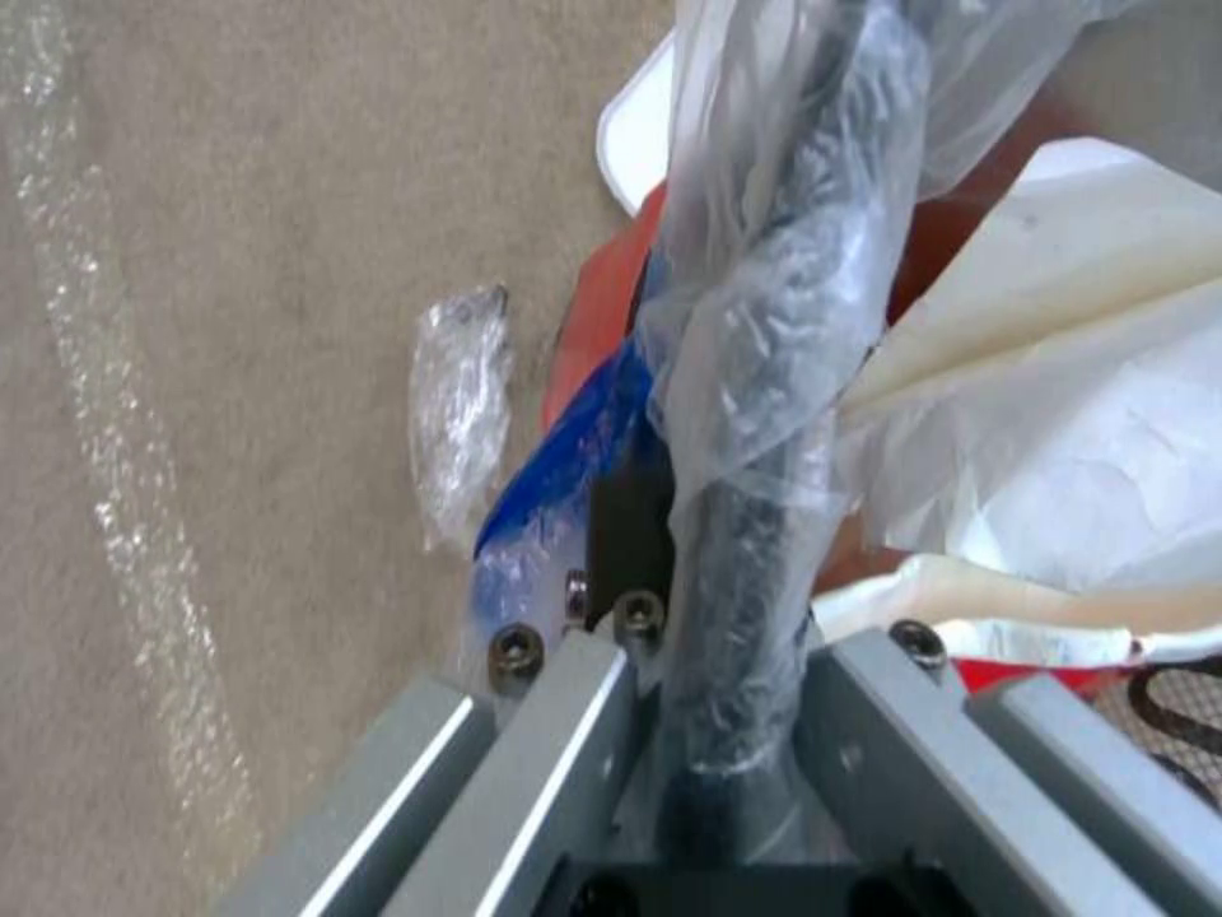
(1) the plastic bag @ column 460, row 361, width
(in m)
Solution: 0.067 m
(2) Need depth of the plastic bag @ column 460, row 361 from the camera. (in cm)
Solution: 42.5 cm
